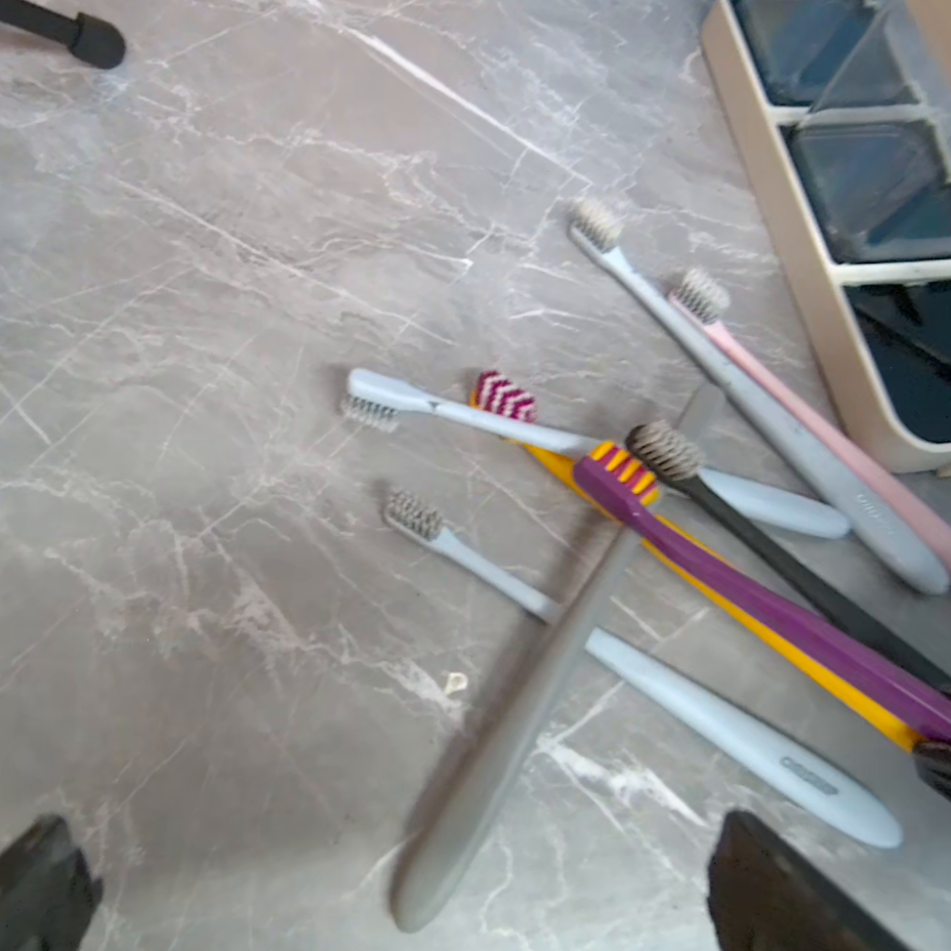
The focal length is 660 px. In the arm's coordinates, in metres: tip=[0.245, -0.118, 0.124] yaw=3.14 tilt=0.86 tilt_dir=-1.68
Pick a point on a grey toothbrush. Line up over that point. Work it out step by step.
Grey toothbrush: pixel (442, 852)
Going straight down, the gripper lands at: (358, 805)
Offset right in the image ~ 0.025 m
Offset up in the image ~ -0.012 m
Image right, in the arm's axes = (cos(yaw), sin(yaw)) = (cos(3.14), sin(3.14)) = (-1.000, 0.002)
Image up, in the arm's axes = (-sin(yaw), cos(yaw)) = (-0.002, -1.000)
Move = offset right * image right + offset up * image up = 0.025 * (-1.000, 0.002) + (-0.012) * (-0.002, -1.000) = (-0.025, 0.012) m
New position = tip + move = (0.245, -0.118) + (-0.025, 0.012) = (0.220, -0.106) m
Distance to move = sqrt((-0.025)**2 + 0.012**2) = 0.028 m
Lined up to begin with (within 0.02 m)? 0.028 >= 0.02, so no
